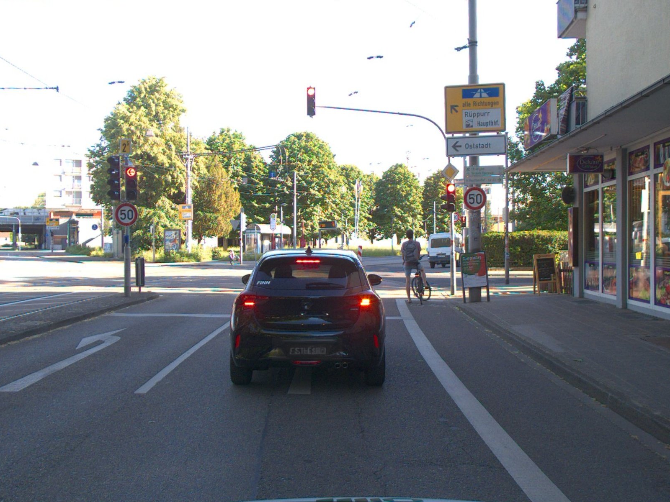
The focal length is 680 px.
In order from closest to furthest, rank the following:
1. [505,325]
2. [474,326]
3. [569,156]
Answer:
[505,325]
[474,326]
[569,156]

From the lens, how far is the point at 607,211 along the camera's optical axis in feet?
50.5

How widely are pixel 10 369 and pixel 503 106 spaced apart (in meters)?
13.4

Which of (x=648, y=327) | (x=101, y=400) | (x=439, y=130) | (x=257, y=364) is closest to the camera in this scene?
(x=101, y=400)

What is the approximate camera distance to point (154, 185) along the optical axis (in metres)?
59.0

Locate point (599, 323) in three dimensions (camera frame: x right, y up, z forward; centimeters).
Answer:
(442, -116, 1135)

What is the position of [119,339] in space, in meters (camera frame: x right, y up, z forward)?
(-3.38, -1.33, 10.62)

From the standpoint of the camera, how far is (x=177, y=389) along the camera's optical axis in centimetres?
708

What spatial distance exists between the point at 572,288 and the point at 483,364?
10654 mm

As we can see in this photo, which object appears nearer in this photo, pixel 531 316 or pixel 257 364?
pixel 257 364

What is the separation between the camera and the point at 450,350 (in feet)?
32.1

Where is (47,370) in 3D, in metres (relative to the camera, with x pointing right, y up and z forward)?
(-3.41, -1.35, 8.02)

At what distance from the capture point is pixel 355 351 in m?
6.92

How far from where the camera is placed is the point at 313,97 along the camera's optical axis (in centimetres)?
2058

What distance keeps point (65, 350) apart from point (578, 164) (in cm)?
1026

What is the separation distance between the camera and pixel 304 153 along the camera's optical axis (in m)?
74.6

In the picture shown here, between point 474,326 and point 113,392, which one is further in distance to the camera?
point 474,326

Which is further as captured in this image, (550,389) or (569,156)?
(569,156)

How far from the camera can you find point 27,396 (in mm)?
6702

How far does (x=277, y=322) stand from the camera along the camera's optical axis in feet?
22.9

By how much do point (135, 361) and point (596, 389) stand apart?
18.1ft

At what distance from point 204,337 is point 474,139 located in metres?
9.60

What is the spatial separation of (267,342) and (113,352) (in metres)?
3.29
